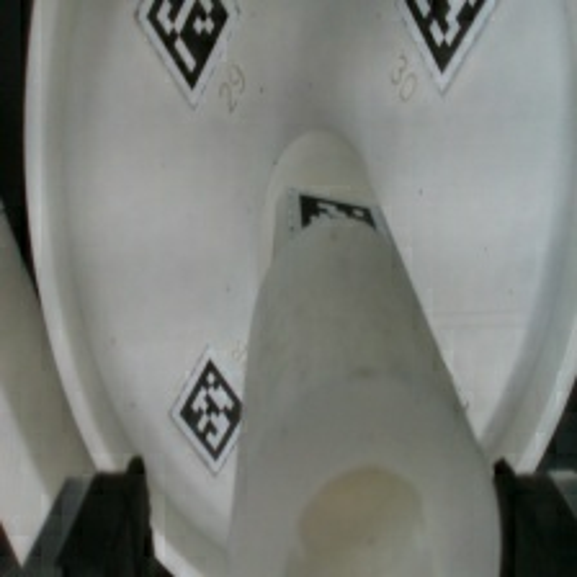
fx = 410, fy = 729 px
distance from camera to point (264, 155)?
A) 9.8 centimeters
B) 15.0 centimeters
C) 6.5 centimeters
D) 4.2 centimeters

B

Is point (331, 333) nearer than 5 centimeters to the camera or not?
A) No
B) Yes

A

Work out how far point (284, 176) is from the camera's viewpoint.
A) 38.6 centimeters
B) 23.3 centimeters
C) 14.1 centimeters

C

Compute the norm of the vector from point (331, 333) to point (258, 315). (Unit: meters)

0.027 meters.

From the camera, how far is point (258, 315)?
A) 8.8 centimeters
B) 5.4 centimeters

A

